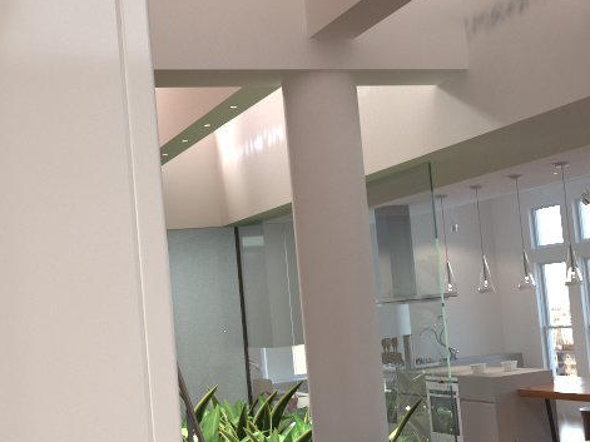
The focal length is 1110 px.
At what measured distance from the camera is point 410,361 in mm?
6090

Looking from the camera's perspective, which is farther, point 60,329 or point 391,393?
point 391,393

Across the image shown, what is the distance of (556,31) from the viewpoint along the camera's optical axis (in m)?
4.28

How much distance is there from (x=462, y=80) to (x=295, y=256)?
300 centimetres

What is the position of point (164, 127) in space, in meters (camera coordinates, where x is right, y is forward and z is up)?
(-0.84, 7.28, 0.61)

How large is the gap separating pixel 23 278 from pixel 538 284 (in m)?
12.7

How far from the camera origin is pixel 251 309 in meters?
8.84

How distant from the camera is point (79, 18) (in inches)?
46.0

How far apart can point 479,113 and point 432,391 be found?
168cm

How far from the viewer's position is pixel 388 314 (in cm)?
633

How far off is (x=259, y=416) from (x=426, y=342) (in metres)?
1.94

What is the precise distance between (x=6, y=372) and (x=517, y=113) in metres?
3.73

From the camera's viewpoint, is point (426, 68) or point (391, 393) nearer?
point (426, 68)

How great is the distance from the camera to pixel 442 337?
18.7ft

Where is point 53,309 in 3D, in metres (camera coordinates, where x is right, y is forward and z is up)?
(-0.24, 1.13, -0.09)

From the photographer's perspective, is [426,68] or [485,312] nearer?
[426,68]

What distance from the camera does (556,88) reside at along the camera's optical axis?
4.30m

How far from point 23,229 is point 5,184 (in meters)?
0.05

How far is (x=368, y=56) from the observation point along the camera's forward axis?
4.81 m

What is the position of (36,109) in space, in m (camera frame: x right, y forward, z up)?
(-0.26, 1.14, 0.11)

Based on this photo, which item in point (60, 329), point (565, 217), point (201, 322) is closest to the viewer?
point (60, 329)

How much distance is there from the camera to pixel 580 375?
12590 mm

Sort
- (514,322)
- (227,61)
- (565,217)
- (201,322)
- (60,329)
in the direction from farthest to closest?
(514,322) → (565,217) → (201,322) → (227,61) → (60,329)
